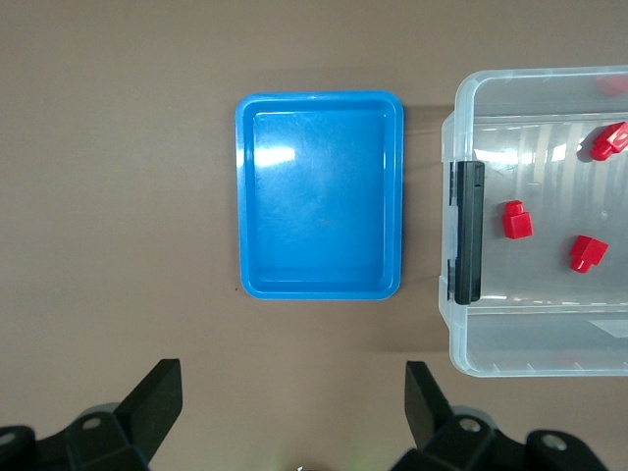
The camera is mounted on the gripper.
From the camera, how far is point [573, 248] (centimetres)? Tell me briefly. Point [573, 248] sits 62.9 cm from the camera.
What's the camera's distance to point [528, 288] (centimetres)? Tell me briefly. In this image, the depth of point [528, 288] is roughly 64.4 cm.
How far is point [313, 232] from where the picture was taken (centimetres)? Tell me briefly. Point [313, 232] appears at a camera distance of 65.0 cm.
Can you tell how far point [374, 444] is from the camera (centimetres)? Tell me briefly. The distance from the camera to point [374, 444] is 70.1 cm.
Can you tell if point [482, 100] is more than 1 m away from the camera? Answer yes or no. no
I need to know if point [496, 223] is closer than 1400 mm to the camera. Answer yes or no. yes
